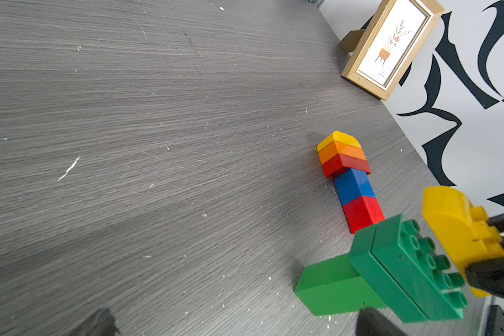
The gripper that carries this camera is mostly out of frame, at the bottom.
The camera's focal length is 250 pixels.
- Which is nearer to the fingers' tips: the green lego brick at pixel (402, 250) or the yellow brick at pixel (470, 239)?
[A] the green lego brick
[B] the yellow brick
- A
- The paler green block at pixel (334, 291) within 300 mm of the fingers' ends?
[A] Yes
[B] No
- A
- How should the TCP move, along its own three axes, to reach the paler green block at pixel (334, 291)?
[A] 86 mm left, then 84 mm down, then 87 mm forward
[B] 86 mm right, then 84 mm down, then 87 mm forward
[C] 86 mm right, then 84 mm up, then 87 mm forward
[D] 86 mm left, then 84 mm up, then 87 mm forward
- B
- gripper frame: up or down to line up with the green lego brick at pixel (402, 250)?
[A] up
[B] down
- B
